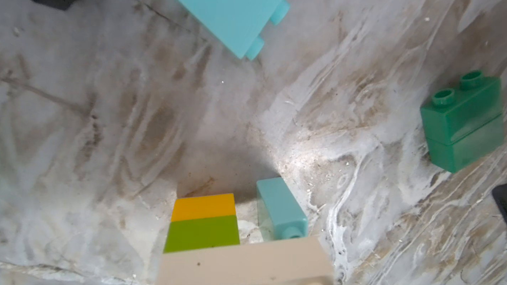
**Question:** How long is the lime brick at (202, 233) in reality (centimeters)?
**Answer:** Roughly 3.1 cm at its longest.

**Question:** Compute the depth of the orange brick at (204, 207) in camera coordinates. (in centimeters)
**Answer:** 12.0 cm or so.

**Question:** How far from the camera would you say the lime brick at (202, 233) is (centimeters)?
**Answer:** Close to 10.5 cm.

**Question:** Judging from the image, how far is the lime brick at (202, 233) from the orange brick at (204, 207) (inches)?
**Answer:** It's about 0.7 in.

